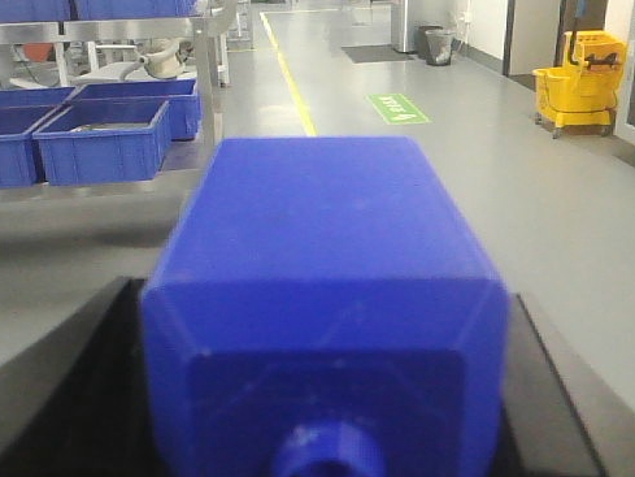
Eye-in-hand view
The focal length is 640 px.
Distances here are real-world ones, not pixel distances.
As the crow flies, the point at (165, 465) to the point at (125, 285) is 3.0 centimeters.
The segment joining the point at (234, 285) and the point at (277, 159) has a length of 4.3 centimeters.
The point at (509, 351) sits 9.5 centimeters from the camera.
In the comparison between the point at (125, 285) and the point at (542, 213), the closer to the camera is the point at (125, 285).
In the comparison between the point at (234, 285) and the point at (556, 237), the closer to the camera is the point at (234, 285).
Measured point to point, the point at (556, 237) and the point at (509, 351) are 246.1 centimeters apart.
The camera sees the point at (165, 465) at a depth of 8.7 centimeters.
